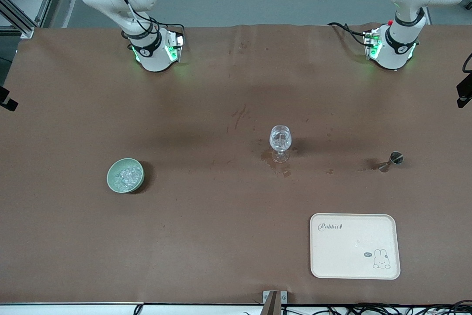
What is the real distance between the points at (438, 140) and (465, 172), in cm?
15.6
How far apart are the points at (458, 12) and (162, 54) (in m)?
2.522
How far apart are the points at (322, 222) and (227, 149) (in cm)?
46.4
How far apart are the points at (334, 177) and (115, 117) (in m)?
0.949
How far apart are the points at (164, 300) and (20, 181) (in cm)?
74.3
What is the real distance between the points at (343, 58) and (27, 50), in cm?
147.3
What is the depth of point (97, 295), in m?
0.978
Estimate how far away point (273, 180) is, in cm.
110.9
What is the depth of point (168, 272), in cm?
99.9
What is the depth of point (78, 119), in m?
1.219
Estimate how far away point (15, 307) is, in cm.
97.6
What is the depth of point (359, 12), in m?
2.472
